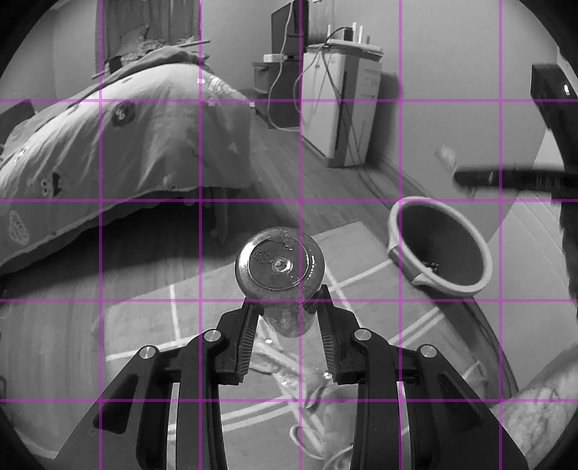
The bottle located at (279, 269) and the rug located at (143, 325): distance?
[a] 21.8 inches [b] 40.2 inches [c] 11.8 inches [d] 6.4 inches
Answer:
[c] 11.8 inches
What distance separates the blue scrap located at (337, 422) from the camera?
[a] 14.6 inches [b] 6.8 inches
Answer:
[b] 6.8 inches
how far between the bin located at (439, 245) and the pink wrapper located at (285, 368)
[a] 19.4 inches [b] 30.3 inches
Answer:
[a] 19.4 inches
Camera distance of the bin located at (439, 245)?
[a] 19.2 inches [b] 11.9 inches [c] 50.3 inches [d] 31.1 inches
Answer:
[a] 19.2 inches
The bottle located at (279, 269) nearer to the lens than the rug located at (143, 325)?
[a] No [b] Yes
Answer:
[b] Yes
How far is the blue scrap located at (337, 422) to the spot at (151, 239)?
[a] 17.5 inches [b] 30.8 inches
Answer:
[b] 30.8 inches
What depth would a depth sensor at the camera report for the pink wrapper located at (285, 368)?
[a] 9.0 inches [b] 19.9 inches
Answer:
[a] 9.0 inches
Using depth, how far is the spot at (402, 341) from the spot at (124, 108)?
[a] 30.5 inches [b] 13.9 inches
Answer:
[a] 30.5 inches
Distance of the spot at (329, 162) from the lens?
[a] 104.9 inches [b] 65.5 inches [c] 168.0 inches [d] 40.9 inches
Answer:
[d] 40.9 inches
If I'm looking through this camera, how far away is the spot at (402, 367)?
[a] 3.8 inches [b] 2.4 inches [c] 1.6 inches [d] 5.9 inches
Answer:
[b] 2.4 inches
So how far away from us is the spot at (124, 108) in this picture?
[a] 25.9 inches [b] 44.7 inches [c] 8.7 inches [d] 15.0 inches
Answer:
[d] 15.0 inches
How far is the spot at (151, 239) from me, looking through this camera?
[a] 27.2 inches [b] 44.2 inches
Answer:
[a] 27.2 inches
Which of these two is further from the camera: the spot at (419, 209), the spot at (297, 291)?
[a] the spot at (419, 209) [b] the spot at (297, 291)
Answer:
[a] the spot at (419, 209)
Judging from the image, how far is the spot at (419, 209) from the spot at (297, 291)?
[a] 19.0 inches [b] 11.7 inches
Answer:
[a] 19.0 inches
